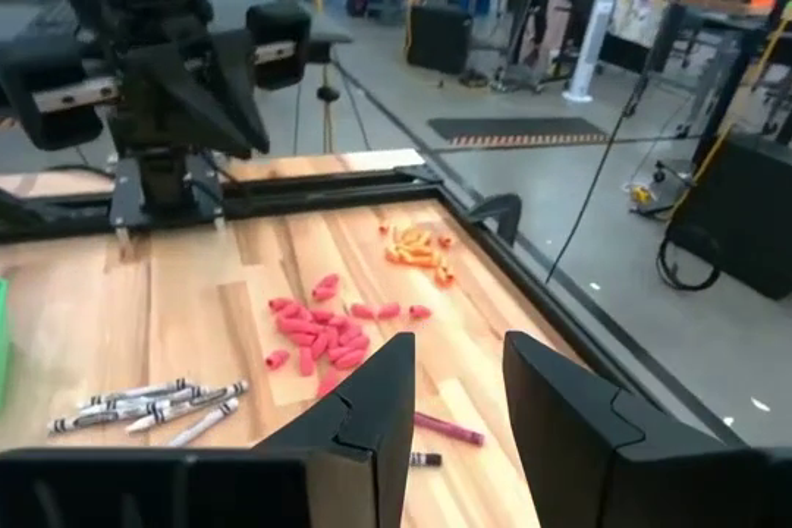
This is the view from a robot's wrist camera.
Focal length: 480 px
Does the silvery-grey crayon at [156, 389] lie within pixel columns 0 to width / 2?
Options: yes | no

yes

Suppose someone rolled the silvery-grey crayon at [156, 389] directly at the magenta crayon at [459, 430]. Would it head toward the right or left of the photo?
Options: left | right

right

